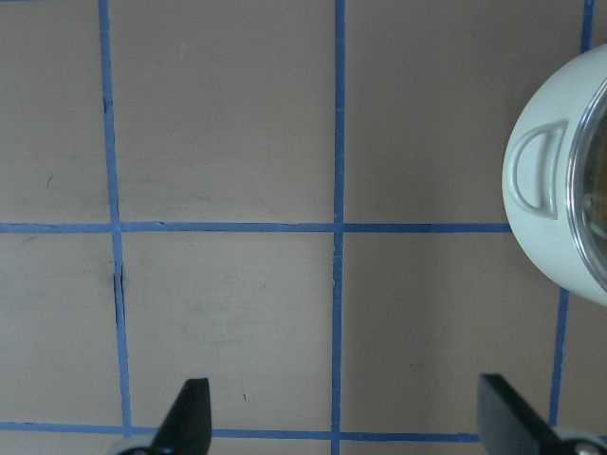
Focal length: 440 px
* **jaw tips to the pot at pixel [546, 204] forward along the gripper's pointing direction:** 7 in
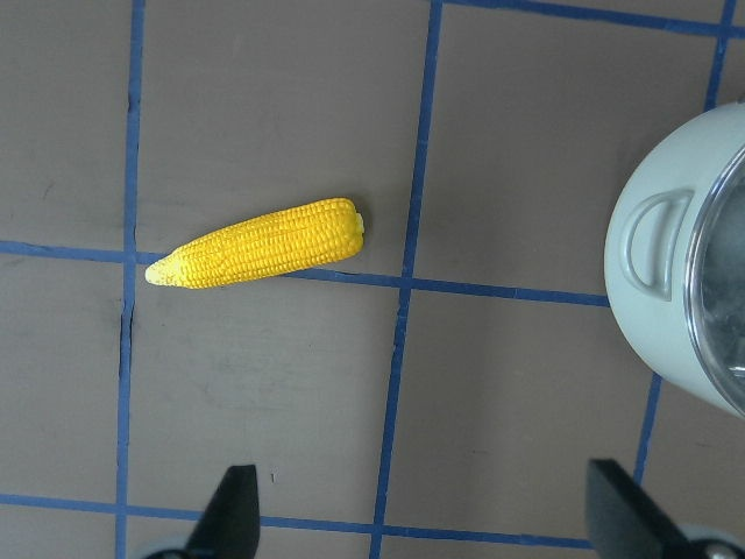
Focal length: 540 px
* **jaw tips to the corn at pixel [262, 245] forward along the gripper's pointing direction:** 11 in
